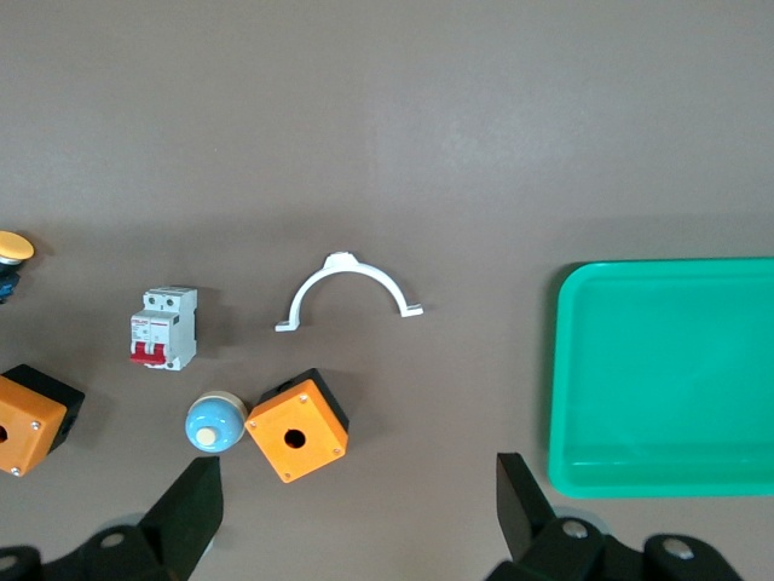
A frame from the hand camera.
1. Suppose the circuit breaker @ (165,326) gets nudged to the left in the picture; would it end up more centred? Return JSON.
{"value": "no"}
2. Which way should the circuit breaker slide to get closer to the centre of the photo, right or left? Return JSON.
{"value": "right"}
